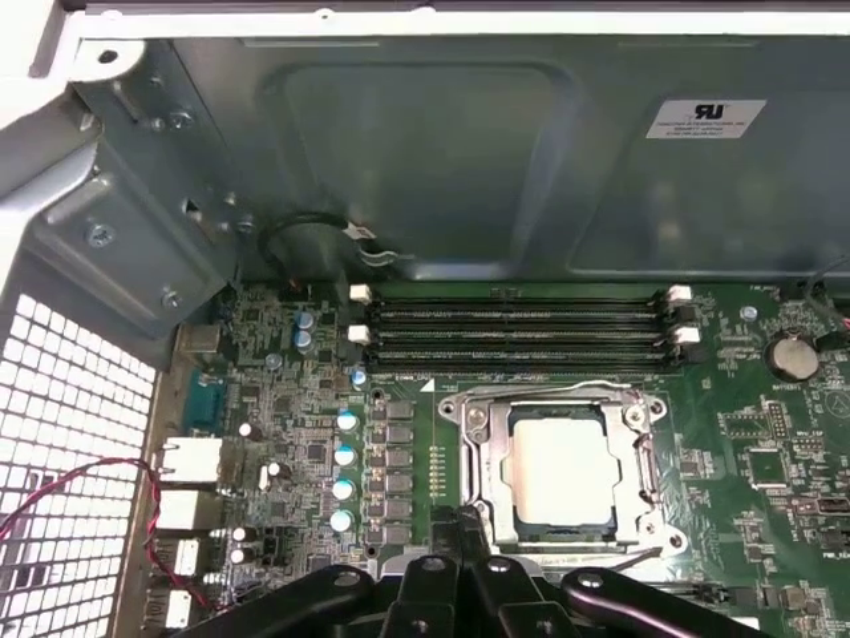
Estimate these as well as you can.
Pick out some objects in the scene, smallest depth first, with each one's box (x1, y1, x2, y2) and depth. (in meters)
- black cable: [258, 211, 348, 283]; 0.210 m
- green motherboard: [185, 283, 850, 637]; 0.222 m
- black cable: [804, 254, 850, 330]; 0.238 m
- black memory slot: [372, 346, 668, 362]; 0.246 m
- black memory slot: [371, 307, 656, 324]; 0.252 m

